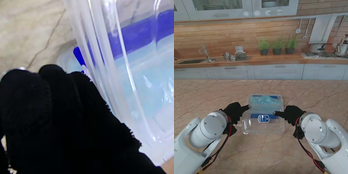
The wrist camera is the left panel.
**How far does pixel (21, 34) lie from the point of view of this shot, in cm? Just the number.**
19.6

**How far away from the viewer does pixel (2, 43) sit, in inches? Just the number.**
7.6

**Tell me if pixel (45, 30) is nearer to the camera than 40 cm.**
Yes.

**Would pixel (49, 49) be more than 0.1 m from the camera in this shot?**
Yes.

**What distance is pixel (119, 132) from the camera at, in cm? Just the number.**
9.7

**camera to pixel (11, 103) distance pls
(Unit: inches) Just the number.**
3.4

